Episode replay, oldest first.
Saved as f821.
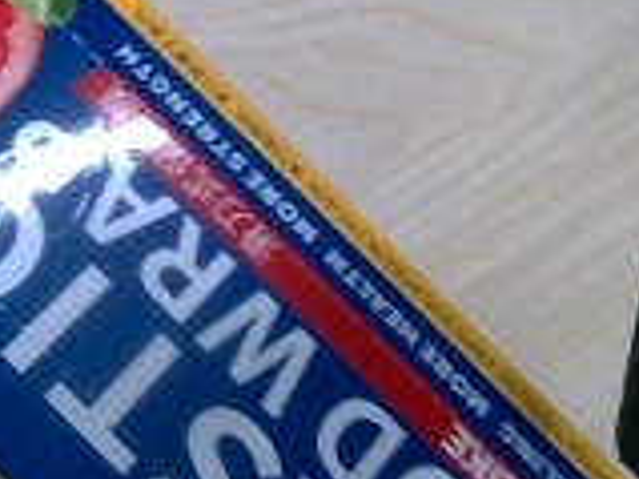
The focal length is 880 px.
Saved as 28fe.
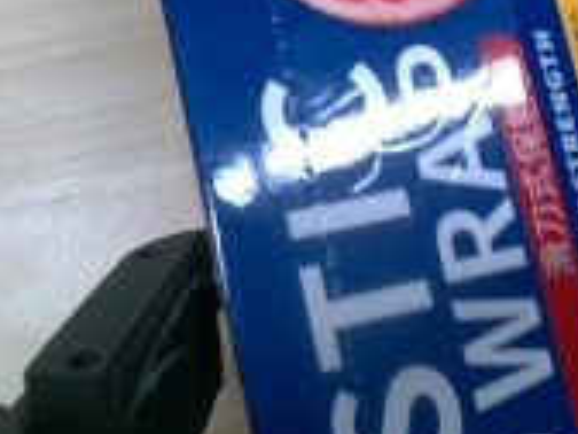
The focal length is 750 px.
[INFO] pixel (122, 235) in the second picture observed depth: 13.3cm
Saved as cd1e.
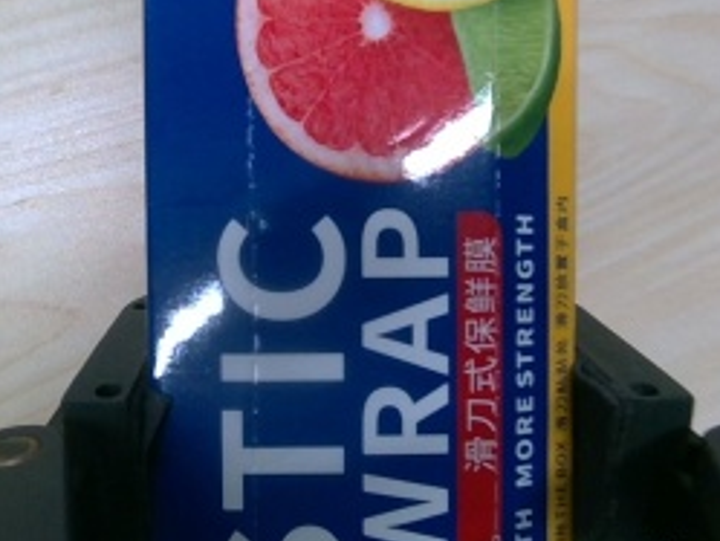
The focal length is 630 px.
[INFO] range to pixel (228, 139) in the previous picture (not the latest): 8.2cm
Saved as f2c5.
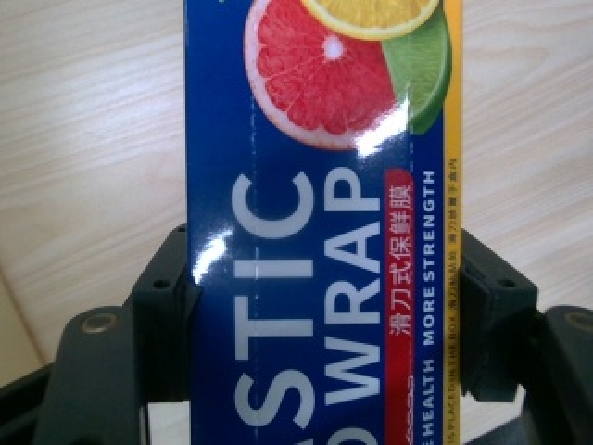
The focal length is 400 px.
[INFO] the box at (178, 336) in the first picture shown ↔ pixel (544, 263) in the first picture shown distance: 11.2cm
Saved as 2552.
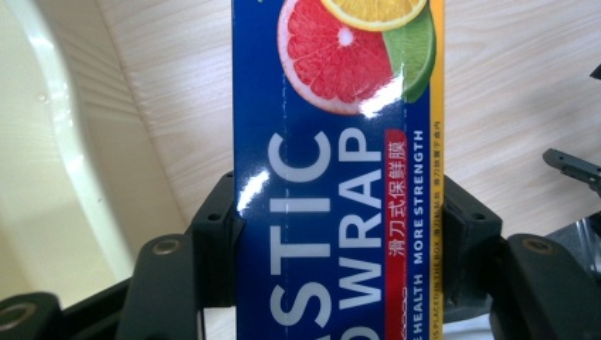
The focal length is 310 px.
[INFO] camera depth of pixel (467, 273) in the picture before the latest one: 8.2cm
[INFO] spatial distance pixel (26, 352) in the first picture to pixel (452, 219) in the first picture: 11.1cm
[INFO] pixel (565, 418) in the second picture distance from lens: 7.8cm
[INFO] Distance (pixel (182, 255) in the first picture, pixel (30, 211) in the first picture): 1.7cm
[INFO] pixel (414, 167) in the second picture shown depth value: 8.2cm
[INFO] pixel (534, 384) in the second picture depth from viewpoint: 7.9cm
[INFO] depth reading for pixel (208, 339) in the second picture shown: 9.1cm
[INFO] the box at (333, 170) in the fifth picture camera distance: 7.8cm
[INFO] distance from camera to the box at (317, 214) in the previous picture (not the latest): 7.8cm
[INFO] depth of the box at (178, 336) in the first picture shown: 9.3cm
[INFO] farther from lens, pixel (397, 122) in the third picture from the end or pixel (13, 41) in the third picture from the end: Pixel (13, 41) in the third picture from the end
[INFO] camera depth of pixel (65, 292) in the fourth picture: 21.7cm
